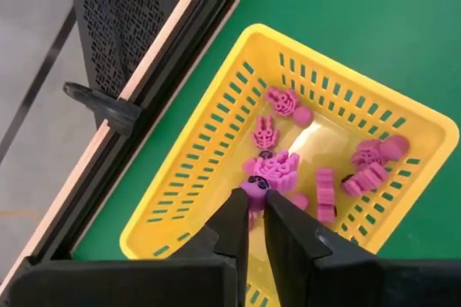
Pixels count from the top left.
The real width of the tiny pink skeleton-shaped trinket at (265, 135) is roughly two centimetres.
